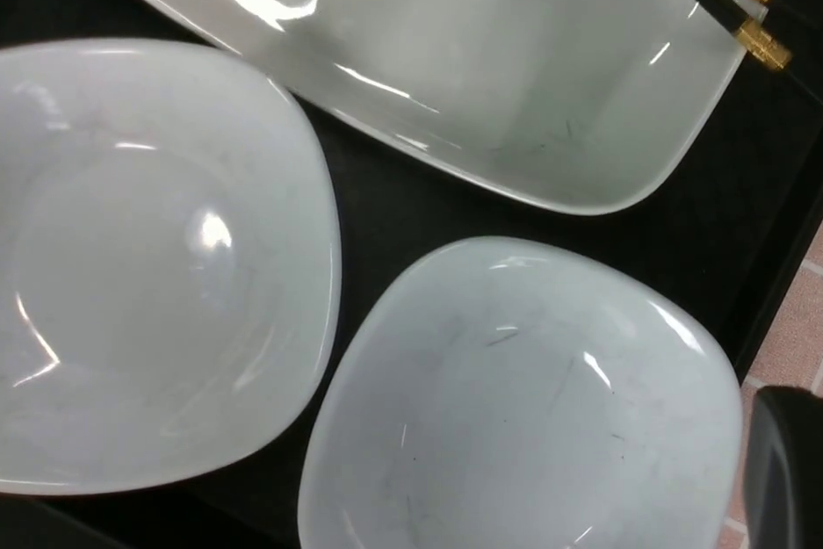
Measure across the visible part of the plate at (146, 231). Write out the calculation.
Actual size ≈ 13.0 cm
Edges: (144, 41), (144, 486)
Size in the image = 486 - 41 = 445 px
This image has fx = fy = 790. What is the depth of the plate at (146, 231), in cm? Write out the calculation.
Depth = focal length * actual size / size in the image = 790 * 13.0 / 445 = 23.1 cm
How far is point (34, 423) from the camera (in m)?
0.230
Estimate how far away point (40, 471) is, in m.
0.223
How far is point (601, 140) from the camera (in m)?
0.277
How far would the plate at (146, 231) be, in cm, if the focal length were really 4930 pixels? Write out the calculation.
Depth = focal length * actual size / size in the image = 4930 * 13.0 / 445 = 144.0 cm
